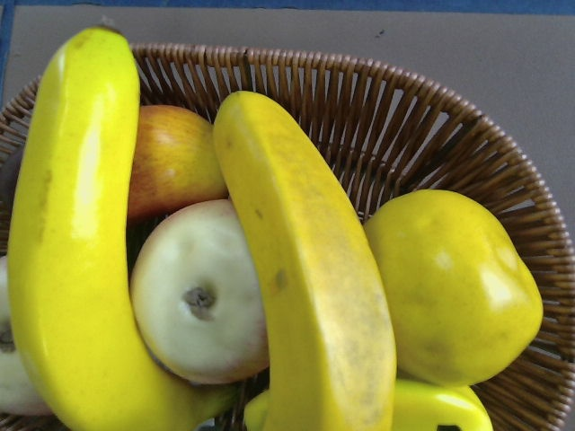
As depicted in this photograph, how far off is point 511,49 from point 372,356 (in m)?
0.174

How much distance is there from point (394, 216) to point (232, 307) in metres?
0.071

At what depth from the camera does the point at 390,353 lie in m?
0.138

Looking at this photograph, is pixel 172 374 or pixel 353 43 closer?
pixel 172 374

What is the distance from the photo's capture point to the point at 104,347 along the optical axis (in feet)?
0.502

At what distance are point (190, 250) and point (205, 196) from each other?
0.037 m

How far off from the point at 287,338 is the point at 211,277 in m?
0.042

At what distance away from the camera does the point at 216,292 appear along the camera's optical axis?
159mm

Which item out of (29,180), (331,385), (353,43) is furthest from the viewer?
(353,43)

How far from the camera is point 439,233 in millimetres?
148

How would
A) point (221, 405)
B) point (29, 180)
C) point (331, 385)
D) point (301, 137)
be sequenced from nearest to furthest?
point (331, 385) → point (29, 180) → point (301, 137) → point (221, 405)

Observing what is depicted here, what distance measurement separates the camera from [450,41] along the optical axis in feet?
0.710

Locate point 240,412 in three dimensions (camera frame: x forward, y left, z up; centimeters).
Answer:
(20.9, 2.4, -10.0)

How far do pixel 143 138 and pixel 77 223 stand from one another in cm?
5.5

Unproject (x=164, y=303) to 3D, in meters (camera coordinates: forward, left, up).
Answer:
(0.162, 0.048, -0.035)

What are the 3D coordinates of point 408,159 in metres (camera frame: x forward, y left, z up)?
(0.203, -0.059, 0.027)

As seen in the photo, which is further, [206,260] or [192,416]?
[192,416]

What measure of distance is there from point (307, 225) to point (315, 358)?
4.3cm

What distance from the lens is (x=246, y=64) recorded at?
19.3cm

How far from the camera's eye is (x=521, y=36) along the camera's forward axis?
0.210 meters

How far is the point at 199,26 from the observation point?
24.4cm

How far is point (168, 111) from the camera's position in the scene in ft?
0.643

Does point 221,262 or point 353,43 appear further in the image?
point 353,43
